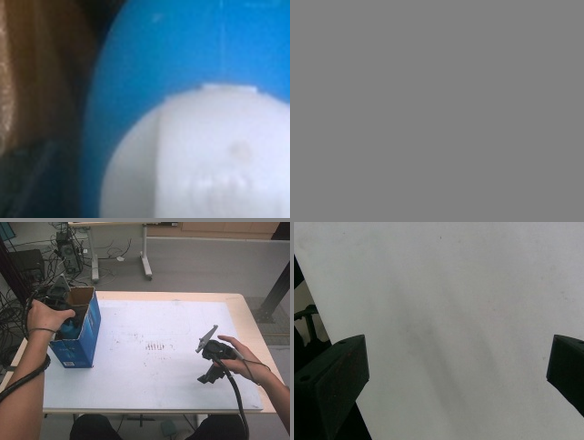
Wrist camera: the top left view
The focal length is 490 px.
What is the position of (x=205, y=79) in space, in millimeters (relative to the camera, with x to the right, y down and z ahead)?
(9, -4, 73)

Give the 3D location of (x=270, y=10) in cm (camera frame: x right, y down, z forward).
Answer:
(2.1, -1.7, 8.3)

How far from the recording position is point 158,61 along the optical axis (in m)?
0.08

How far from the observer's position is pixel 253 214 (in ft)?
0.20

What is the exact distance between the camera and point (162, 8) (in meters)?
0.09

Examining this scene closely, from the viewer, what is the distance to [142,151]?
0.07 m

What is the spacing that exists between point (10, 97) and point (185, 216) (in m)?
0.05

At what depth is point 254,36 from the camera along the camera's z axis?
78 mm

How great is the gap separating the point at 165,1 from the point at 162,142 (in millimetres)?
32

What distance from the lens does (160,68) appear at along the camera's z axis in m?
0.08

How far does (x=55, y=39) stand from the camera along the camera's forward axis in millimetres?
119

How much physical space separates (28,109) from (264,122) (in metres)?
0.04

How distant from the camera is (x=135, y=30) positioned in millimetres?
86

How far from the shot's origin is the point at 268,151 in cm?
6.3

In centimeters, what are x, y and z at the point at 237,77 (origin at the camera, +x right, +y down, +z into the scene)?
(1.4, -0.5, 7.3)
